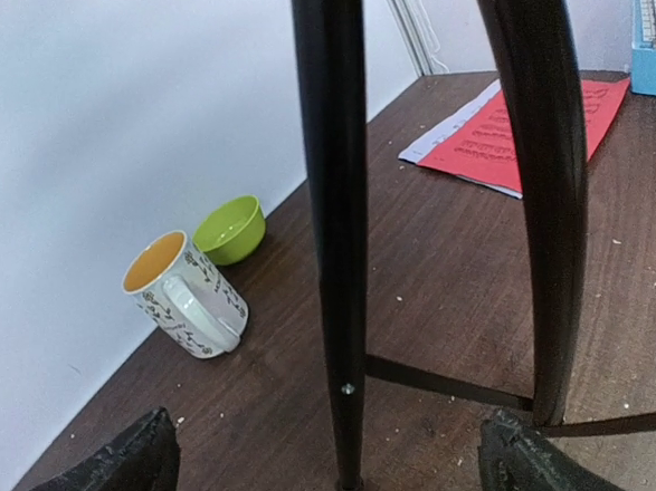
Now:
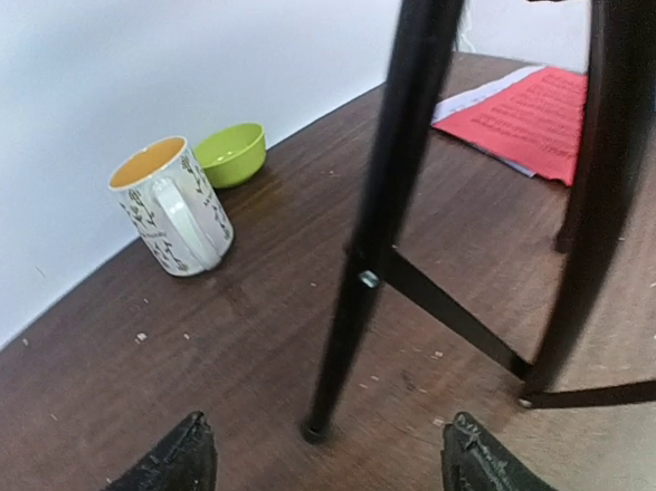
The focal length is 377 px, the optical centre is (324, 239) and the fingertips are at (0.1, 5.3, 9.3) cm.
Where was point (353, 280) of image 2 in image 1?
[336, 390]
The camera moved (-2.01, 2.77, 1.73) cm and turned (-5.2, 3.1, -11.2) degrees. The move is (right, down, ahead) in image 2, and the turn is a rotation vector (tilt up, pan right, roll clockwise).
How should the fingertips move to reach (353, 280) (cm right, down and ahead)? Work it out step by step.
Same point in image 1: (336, 390)
Lens distortion: too large to triangulate
Depth by eye ≈ 10.9 cm
Right of the camera = (x - centre x) × depth / focal length = (353 - 324) × 10.9 / 377 = 0.8 cm
Down from the camera = (y - centre y) × depth / focal length = (280 - 239) × 10.9 / 377 = 1.2 cm
Offset = (right, down, depth) - fingertips = (0.8, 1.2, 10.9) - (0.1, 5.3, 9.3) = (0.7, -4.1, 1.6) cm
Between the fingers? no
